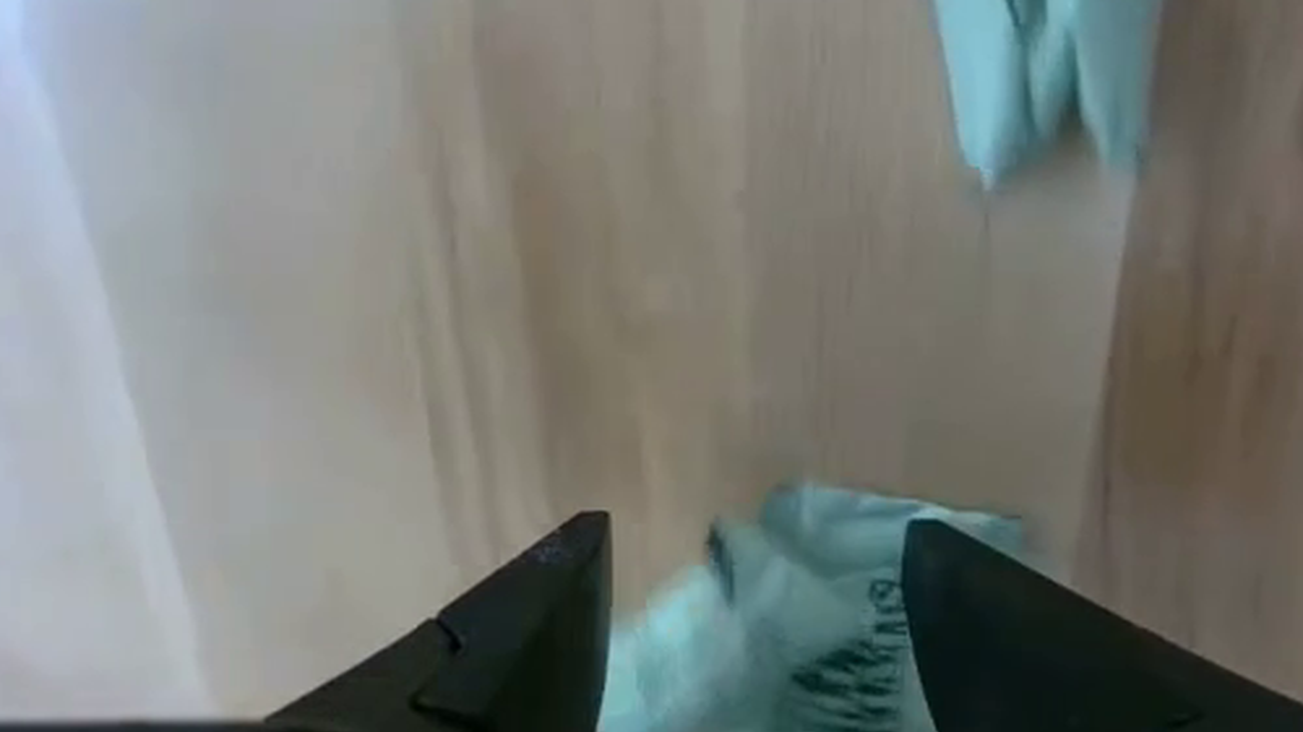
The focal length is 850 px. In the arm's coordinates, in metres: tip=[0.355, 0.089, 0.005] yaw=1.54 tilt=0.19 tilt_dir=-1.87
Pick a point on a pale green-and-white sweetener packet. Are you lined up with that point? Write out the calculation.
Pale green-and-white sweetener packet: pixel (806, 657)
Spot straight below the gripper: (772, 562)
Error right in the image ≈ 0.005 m
Error up in the image ≈ -0.012 m
Image right, in the arm's axes = (cos(yaw), sin(yaw)) = (cos(1.54), sin(1.54)) = (0.031, 1.000)
Image up, in the arm's axes = (-sin(yaw), cos(yaw)) = (-1.000, 0.031)
Move = error right · image right + error up · image up = 0.005 · (0.031, 1.000) + (-0.012) · (-1.000, 0.031) = (0.012, 0.005) m
Target = tip + move = (0.355, 0.089) + (0.012, 0.005) = (0.367, 0.094) m
Length of the move = √(0.012² + 0.005²) = 0.013 m
Lined up (within 0.02 m)? 0.013 < 0.02, so yes
